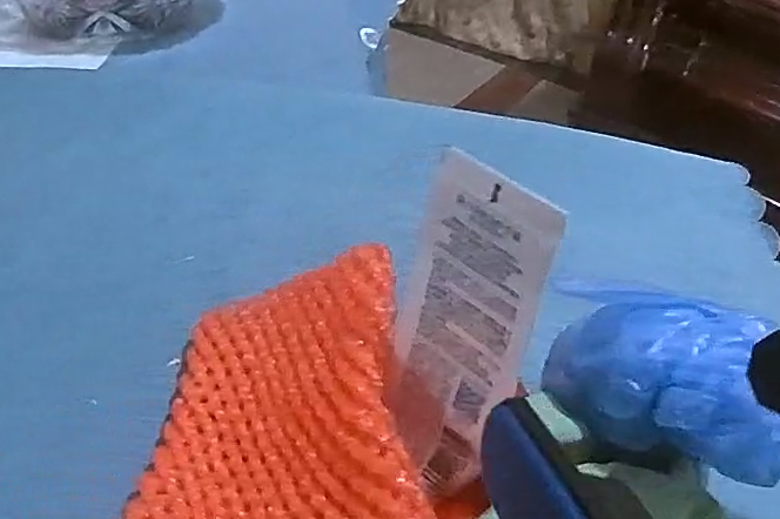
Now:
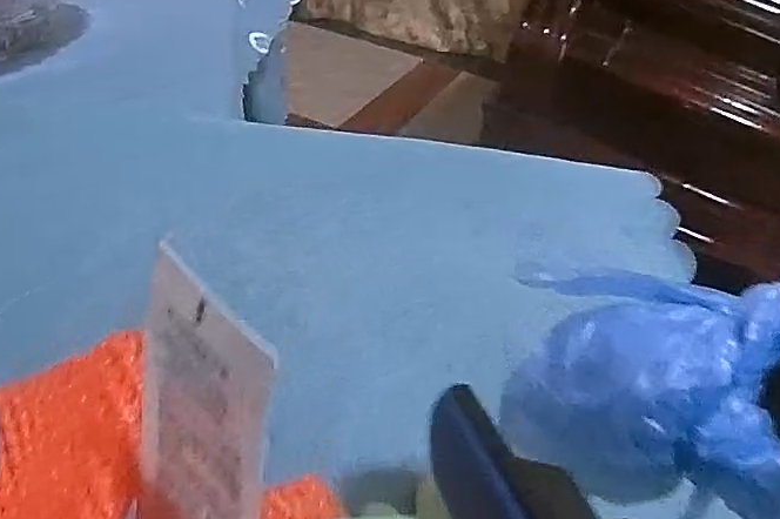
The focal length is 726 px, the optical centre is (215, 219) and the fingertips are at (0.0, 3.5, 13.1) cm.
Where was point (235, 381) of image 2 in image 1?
[527, 243]
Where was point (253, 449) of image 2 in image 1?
[532, 302]
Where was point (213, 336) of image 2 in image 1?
[509, 209]
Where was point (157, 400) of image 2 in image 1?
[426, 282]
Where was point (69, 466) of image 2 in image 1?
[319, 356]
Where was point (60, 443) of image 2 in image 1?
[303, 340]
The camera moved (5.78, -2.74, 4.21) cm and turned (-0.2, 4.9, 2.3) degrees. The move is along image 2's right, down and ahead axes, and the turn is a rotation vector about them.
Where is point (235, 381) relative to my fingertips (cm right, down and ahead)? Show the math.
Match in image 1: (527, 243)
Lens distortion: too large to triangulate
Depth ≈ 13.1 cm
Right of the camera = (x − centre x) × depth / focal length = (235 − 215) × 13.1 / 726 = 0.4 cm
Down from the camera = (y − centre y) × depth / focal length = (381 − 219) × 13.1 / 726 = 2.9 cm
Offset = (right, down, depth) − fingertips = (0.4, 2.9, 13.1) − (0.0, 3.5, 13.1) = (0.4, -0.6, 0.0) cm
Between the fingers? yes
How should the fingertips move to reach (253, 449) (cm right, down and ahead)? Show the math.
Match in image 1: (532, 302)
Lens distortion: too large to triangulate
Depth ≈ 13.4 cm
Right of the camera ≈ 0.7 cm
Down from the camera ≈ 4.4 cm
Offset = (right, down, depth) − fingertips = (0.7, 4.4, 13.4) − (0.0, 3.5, 13.1) = (0.7, 0.9, 0.3) cm
Between the fingers? yes
